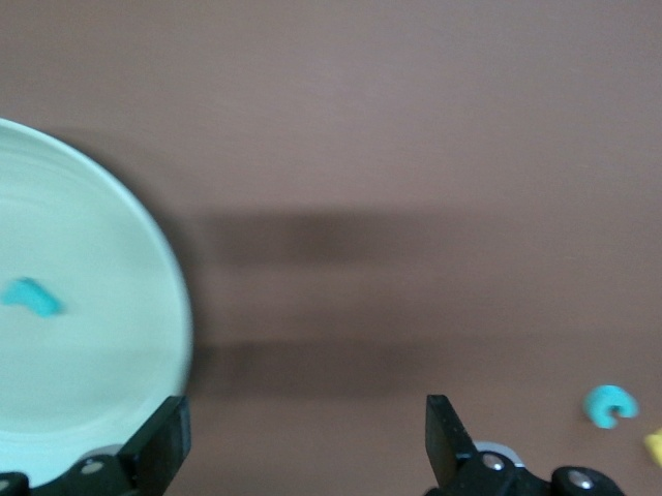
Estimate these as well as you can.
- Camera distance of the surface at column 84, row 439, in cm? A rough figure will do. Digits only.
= 22
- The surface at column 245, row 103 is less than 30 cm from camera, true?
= Yes
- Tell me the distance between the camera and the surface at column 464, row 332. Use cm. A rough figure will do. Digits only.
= 23
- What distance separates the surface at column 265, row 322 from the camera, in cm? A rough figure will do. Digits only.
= 23
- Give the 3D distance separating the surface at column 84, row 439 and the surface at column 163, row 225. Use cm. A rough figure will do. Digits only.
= 13
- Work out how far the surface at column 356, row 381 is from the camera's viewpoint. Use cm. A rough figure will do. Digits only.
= 24
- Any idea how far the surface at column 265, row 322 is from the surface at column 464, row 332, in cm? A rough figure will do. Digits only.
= 12
